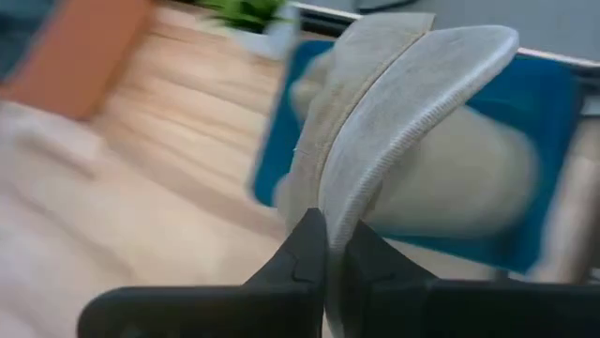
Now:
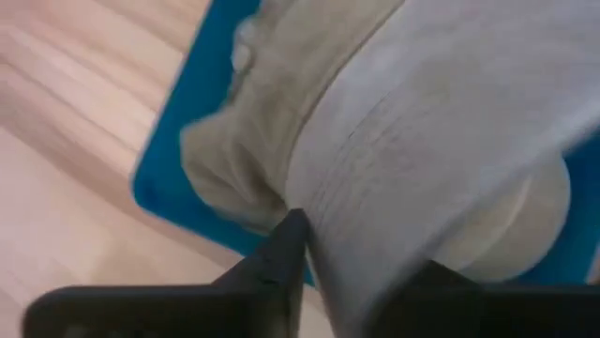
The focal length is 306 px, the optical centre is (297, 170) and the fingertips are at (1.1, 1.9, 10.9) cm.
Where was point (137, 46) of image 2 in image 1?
[236, 117]
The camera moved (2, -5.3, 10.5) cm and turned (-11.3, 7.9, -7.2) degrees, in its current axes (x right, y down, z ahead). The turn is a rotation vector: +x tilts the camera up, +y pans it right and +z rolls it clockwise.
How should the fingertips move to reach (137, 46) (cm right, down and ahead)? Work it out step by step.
Match in image 1: (236, 117)
Lens distortion: small
Corrected for the turn = (236, 117) rotated by (11.3, -7.9, 7.2) degrees = (197, 37)
Parallax in x = 197 - 137 = 60 px
Pixels from centre = 197 - 297 = -100 px
Depth = (focal length · move right - pixels from centre · move ahead) / parallax = (306 · 2 - (-100) · 10.5) / 60 = (612 - (-1050)) / 60 = 1662 / 60 = 27.7 cm
Right of the camera ≈ -14.7 cm
Down from the camera ≈ -11.4 cm
Offset = (right, down, depth) - fingertips = (-14.7, -11.4, 27.7) - (1.1, 1.9, 10.9) = (-15.8, -13.3, 16.8) cm
Would the fingertips close on that exact spot? no
